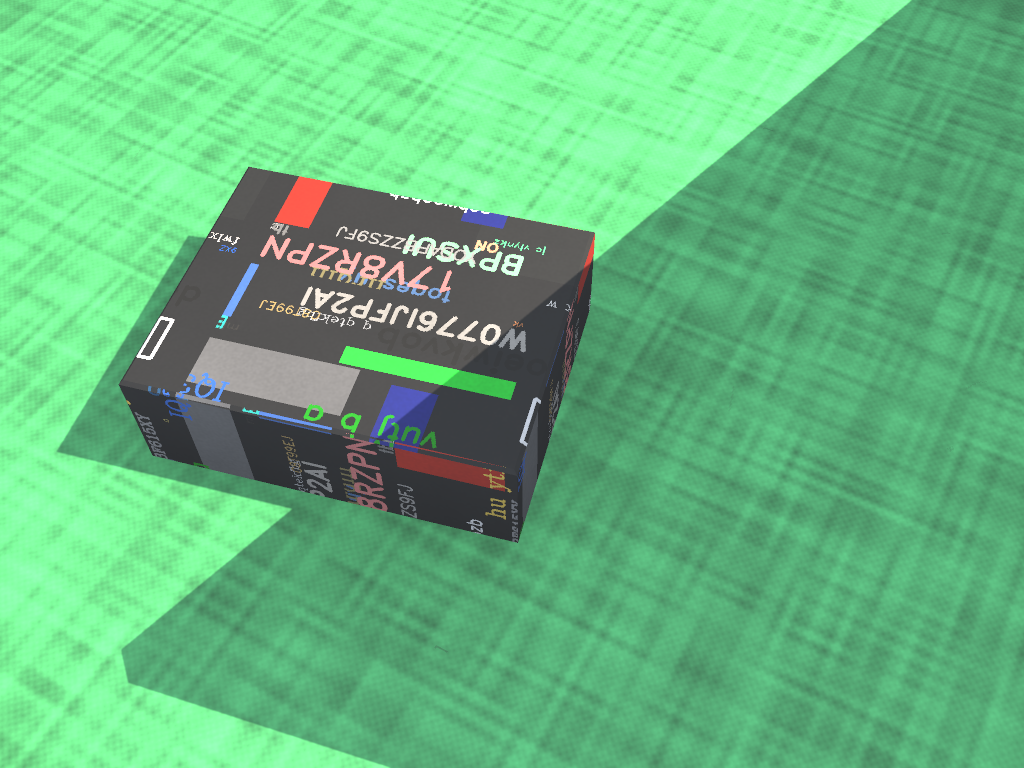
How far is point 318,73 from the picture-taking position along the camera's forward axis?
12.98 inches

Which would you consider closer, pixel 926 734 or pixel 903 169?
pixel 926 734

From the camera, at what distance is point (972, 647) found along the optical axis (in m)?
0.223

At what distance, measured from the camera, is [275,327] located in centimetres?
23.7

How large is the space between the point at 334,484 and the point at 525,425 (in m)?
0.045

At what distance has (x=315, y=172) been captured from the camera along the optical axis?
0.305m

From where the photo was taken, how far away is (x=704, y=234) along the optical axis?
0.952 ft

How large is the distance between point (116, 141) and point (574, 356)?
0.145m

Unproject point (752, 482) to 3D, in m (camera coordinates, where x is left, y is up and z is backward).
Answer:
(-0.052, -0.021, -0.246)

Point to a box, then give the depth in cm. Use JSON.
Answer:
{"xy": [369, 350], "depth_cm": 23.4}

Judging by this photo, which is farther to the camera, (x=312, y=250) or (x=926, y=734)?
(x=312, y=250)

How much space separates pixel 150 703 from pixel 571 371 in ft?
0.374

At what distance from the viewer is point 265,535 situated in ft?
0.787

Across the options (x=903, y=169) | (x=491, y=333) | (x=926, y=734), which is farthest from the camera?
(x=903, y=169)

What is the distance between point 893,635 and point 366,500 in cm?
10.9

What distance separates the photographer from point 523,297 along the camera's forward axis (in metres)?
0.242

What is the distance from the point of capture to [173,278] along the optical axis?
0.283m

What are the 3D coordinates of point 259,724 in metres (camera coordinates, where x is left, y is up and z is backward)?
(0.047, -0.064, -0.216)
